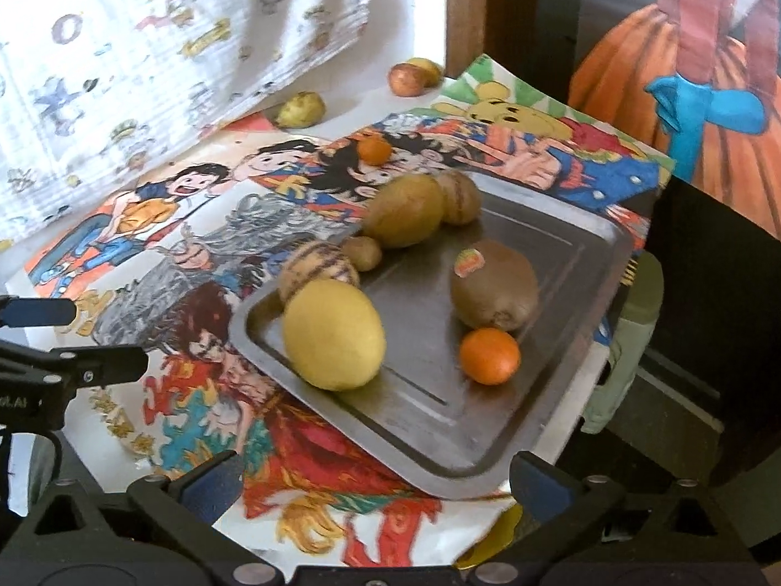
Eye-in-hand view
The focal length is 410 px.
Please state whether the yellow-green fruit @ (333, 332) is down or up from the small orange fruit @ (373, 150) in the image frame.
down
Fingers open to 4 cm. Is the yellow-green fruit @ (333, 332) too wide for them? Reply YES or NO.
YES
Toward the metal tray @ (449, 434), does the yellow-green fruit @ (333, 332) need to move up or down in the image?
down
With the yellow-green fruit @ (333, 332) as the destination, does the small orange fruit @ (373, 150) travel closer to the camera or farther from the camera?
closer
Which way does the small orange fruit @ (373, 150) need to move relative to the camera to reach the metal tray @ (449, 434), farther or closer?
closer
